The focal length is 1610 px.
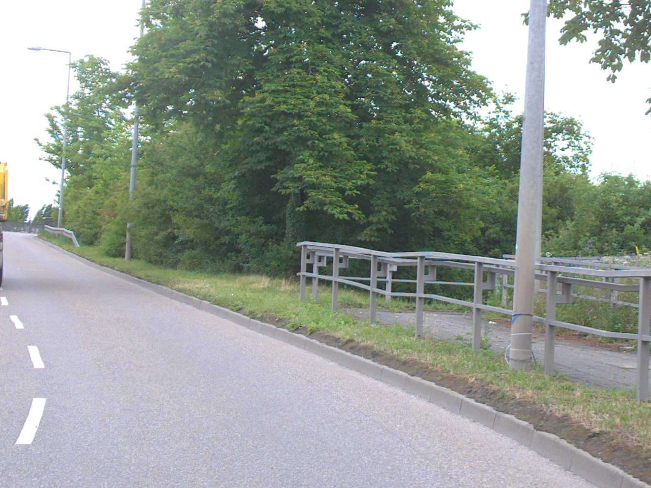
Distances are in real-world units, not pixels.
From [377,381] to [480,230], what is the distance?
19.7 m

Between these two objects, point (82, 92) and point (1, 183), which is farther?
point (82, 92)

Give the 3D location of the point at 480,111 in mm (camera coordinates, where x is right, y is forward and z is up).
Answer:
(3479, 36024, 2949)

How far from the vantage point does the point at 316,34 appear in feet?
112

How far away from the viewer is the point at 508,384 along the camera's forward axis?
1343 centimetres

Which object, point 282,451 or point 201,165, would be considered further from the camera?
point 201,165

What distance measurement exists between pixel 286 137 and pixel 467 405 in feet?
68.2

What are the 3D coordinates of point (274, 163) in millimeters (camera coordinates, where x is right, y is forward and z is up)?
(-1113, 34948, 1741)

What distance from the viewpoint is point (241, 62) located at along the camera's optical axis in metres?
34.5

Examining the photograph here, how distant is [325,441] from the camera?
11.6 metres

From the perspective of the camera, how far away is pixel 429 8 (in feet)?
114

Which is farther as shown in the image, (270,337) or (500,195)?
(500,195)

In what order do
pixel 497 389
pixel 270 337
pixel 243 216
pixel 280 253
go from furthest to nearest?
pixel 243 216, pixel 280 253, pixel 270 337, pixel 497 389

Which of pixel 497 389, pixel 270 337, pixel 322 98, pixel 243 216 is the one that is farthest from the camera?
pixel 243 216

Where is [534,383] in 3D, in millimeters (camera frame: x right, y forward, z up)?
(1754, 13440, -1164)

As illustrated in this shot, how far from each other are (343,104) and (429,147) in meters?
2.17

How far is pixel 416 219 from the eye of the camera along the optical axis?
39.8 m

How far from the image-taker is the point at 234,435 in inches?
471

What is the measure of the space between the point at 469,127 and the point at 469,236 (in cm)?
276

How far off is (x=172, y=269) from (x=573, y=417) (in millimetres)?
30517

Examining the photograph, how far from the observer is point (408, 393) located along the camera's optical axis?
49.1 feet

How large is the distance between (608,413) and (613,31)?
14.4 meters

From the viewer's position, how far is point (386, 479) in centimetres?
993
